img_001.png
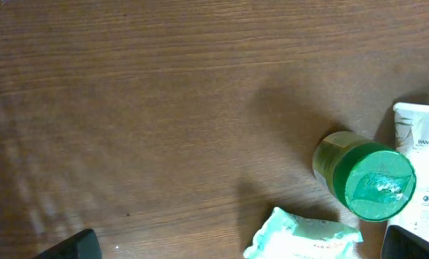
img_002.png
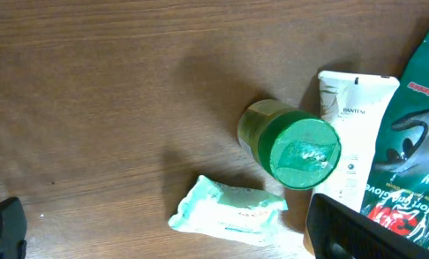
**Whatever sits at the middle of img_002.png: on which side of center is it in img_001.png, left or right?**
right

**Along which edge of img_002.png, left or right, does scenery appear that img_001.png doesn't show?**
right

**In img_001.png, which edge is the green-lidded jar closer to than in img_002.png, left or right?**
right

